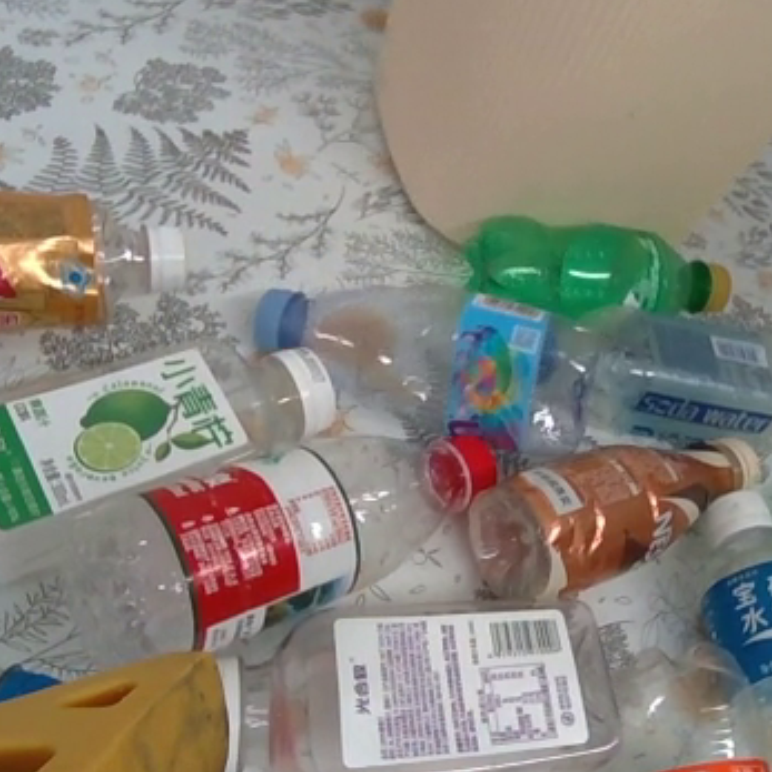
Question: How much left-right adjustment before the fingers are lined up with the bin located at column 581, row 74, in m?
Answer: 0.029 m to the right.

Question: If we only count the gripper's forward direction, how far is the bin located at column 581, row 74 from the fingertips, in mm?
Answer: About 344 mm.

